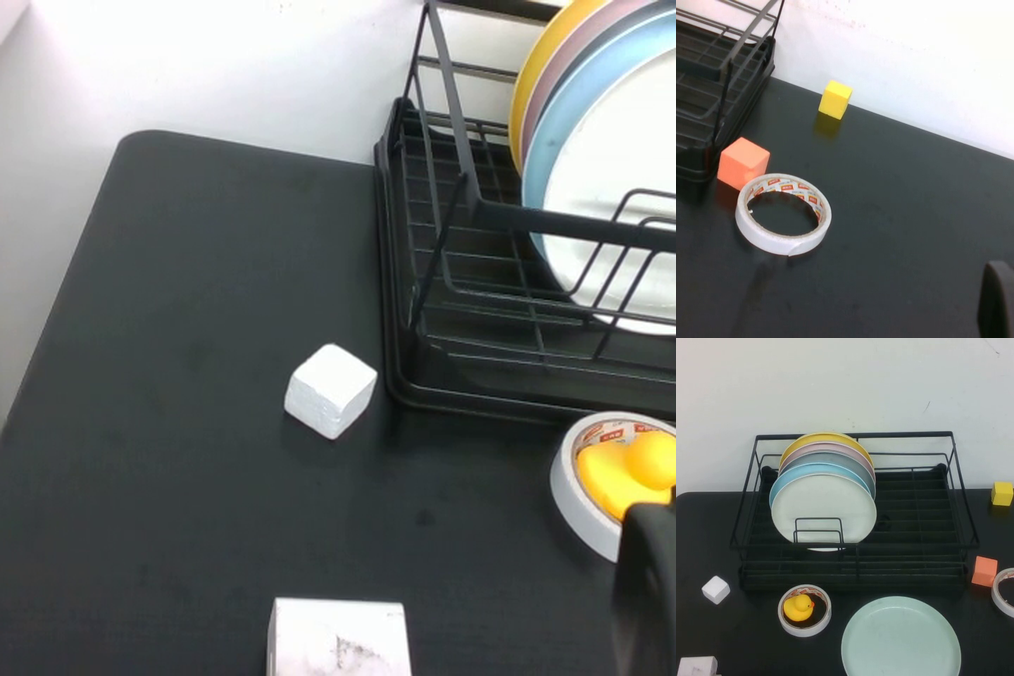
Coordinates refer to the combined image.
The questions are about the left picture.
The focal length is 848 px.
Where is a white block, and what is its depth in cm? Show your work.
Location: (331, 391)
Endpoints: (307, 424), (353, 355)
Span in the image = √((353 - 307)² + (424 - 355)²) = 83 px
Physical span ≈ 4.5 cm
Distance from the camera = focal length · physical span / span in the image = 848 · 4.5 / 83 = 46.0 cm
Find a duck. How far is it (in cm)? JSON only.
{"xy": [633, 469], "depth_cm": 44.4}
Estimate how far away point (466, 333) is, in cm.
52.9
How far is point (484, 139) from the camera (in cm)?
73.3
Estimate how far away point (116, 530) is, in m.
0.391
